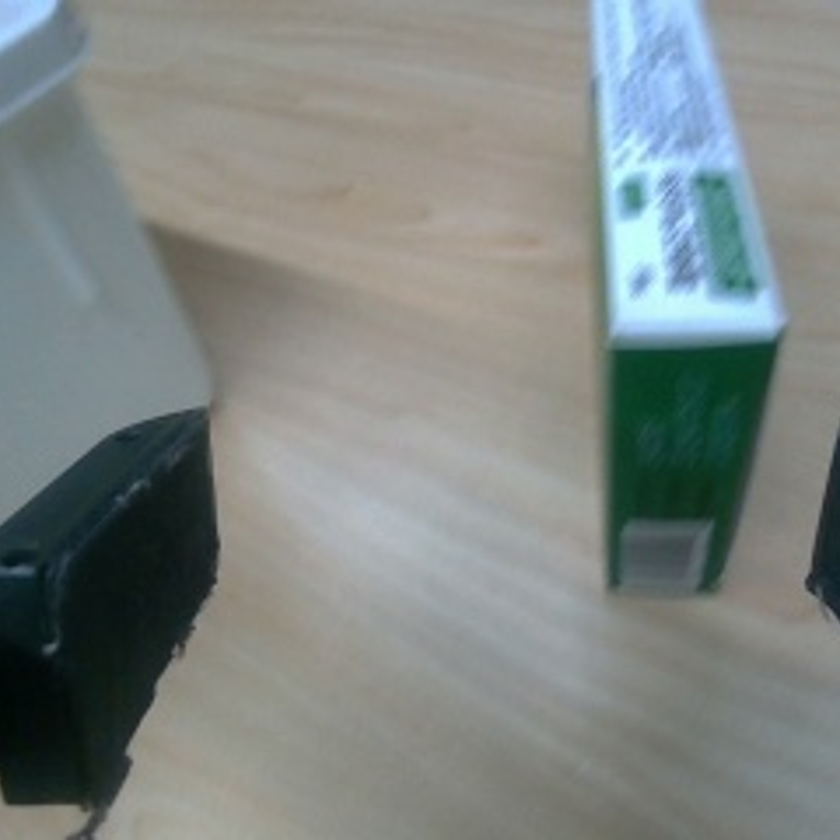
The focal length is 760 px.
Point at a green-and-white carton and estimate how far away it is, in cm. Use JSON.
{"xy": [680, 295], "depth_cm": 12.8}
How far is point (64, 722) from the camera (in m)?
0.07
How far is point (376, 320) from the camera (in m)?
0.27
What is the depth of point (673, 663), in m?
0.18
